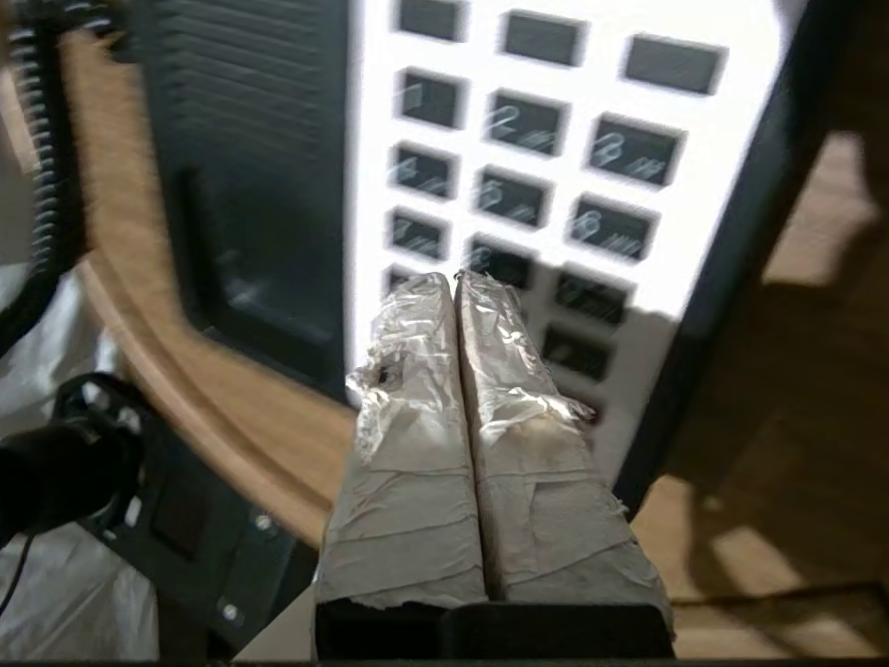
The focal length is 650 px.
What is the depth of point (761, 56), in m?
0.099
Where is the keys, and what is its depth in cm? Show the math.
Pixel: (523, 119)
Opposite edges: (490, 115), (558, 133)
Apparent span = sqrt((558 - 490)^2 + (133 - 115)^2) = 70 px
Actual span: about 1.4 cm
Distance from the camera = focal length * actual span / apparent span = 650 * 1.4 / 70 = 13.0 cm
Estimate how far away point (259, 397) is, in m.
0.270
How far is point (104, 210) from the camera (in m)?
0.278
